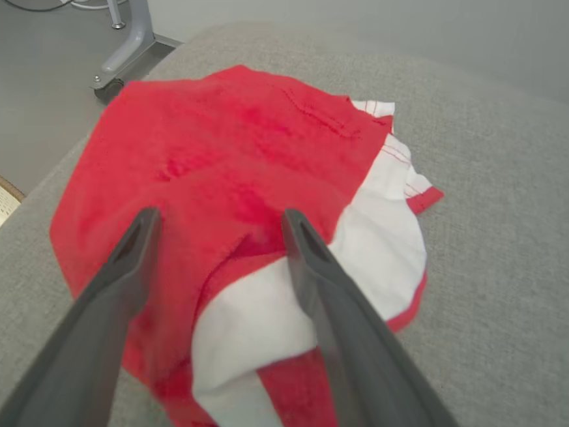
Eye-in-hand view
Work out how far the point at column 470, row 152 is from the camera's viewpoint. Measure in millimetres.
214 millimetres, roughly.

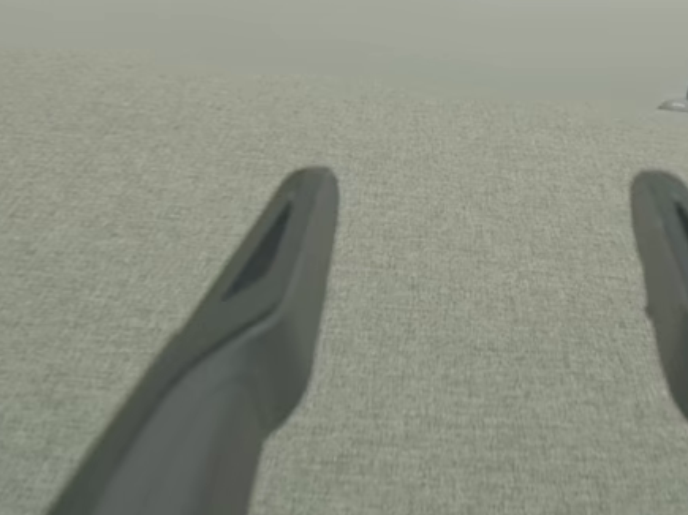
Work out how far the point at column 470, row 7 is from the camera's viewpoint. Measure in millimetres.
675 millimetres, roughly.

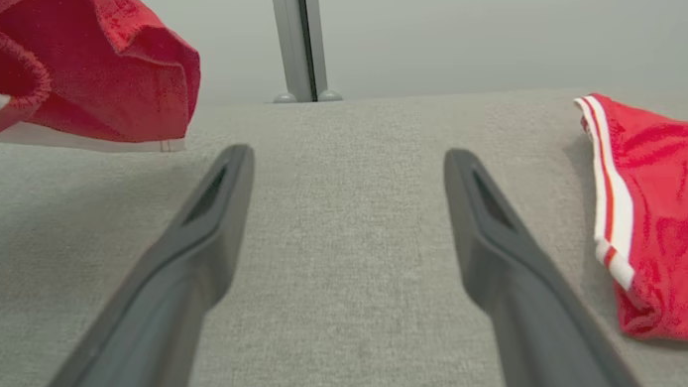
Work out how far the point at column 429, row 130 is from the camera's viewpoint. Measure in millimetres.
370 millimetres, roughly.

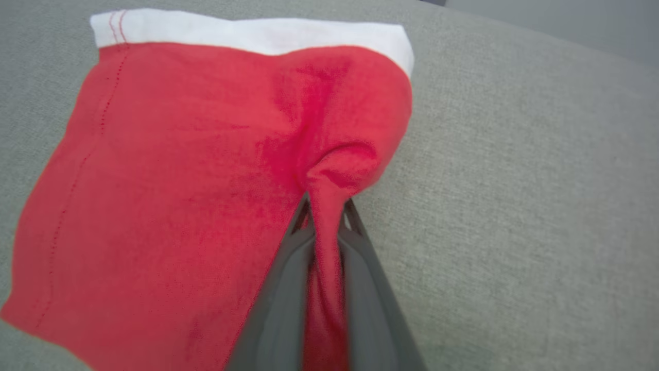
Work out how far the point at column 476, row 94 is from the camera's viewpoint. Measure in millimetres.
164 millimetres, roughly.

